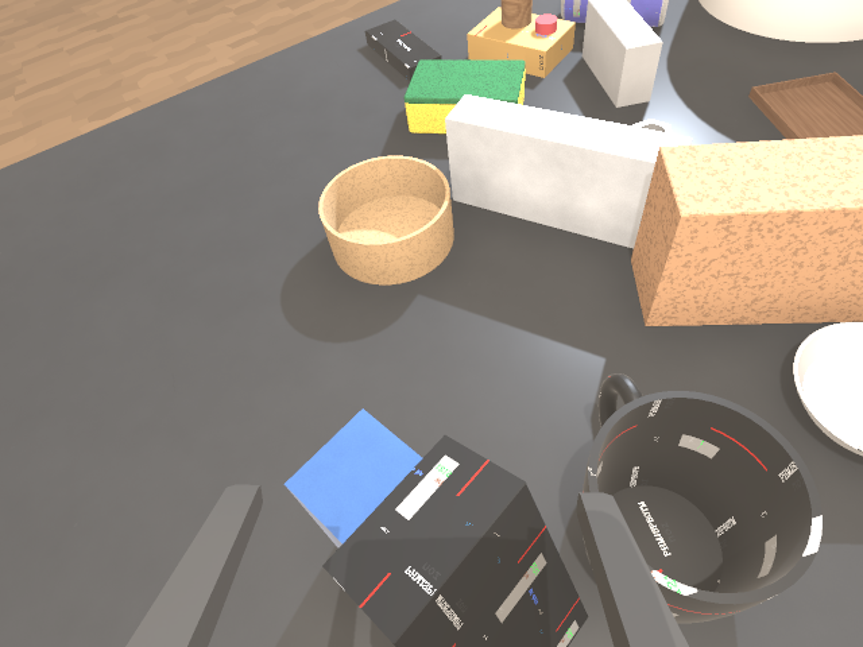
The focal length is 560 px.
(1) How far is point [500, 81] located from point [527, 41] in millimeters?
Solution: 96 millimeters.
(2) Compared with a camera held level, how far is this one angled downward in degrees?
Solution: 53°.
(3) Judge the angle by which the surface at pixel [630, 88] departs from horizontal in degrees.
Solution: 90°.
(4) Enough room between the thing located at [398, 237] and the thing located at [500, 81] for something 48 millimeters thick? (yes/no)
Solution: Yes.
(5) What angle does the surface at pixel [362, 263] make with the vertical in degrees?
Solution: 1°.
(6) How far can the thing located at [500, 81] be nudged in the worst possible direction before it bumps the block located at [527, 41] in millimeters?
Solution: 40 millimeters.
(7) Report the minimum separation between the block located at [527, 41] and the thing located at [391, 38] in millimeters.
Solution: 33 millimeters.
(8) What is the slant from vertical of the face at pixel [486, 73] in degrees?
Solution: 90°.
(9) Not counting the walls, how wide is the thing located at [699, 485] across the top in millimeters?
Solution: 82 millimeters.
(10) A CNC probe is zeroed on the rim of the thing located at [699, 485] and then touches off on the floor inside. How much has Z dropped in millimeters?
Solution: 88 millimeters.
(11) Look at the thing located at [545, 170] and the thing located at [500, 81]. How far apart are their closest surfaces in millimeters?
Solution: 60 millimeters.
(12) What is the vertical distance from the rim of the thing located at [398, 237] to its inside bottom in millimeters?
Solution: 39 millimeters.
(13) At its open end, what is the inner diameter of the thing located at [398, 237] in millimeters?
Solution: 96 millimeters.
